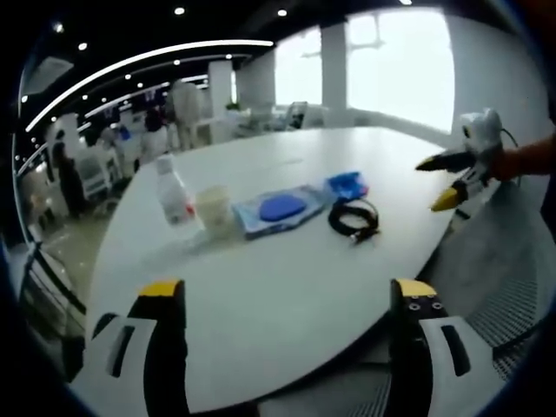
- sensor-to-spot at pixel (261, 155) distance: 78.8 centimeters
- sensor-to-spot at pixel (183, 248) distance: 31.5 centimeters
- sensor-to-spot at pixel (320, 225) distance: 37.3 centimeters
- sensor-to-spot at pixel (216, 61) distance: 399.9 centimeters
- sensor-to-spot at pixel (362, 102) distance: 233.2 centimeters
